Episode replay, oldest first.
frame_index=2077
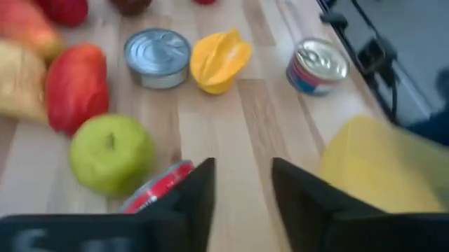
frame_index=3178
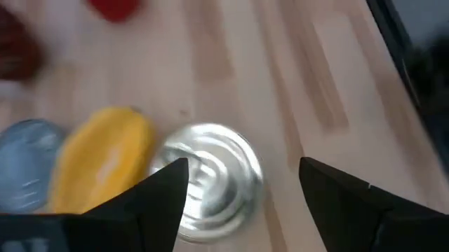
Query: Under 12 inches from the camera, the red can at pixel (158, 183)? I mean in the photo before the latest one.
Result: yes
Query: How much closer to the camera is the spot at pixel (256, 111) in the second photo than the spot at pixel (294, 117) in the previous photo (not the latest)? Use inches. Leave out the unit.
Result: 4
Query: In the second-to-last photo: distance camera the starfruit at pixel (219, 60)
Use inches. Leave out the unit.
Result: 11
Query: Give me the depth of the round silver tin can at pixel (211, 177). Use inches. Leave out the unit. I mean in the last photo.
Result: 6
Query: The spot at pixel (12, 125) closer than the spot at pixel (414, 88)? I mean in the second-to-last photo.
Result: yes
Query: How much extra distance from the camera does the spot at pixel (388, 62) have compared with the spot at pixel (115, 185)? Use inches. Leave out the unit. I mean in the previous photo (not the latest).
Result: 7
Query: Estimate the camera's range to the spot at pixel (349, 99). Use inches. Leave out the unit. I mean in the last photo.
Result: 8
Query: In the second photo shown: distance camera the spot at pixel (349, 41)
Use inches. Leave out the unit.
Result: 9
